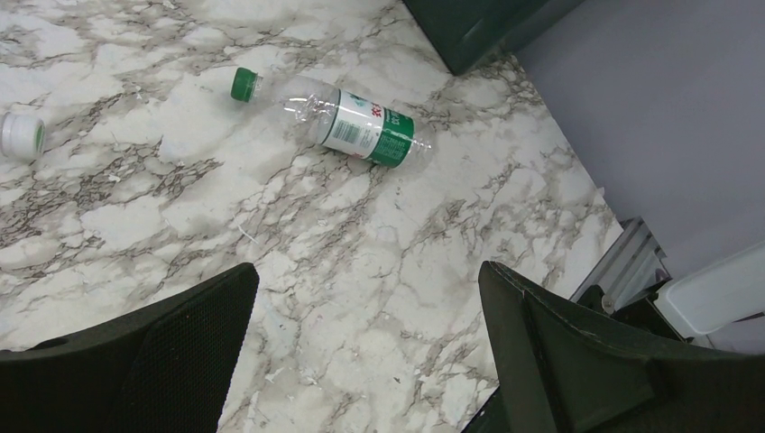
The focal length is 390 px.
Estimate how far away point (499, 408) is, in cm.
45.8
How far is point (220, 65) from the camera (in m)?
0.419
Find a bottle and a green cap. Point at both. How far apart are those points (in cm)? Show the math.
Bottle: pixel (354, 126), depth ≈ 40.9 cm
Green cap: pixel (243, 86), depth ≈ 37.9 cm
Offset in the image plane ≈ 11.2 cm
Depth offset = 40.9 − 37.9 = 3.0 cm
Distance = √(offset in the image plane² + depth offset²) = √(11.2² + 3.0²) = 11.6 cm
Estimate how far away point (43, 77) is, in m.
0.336
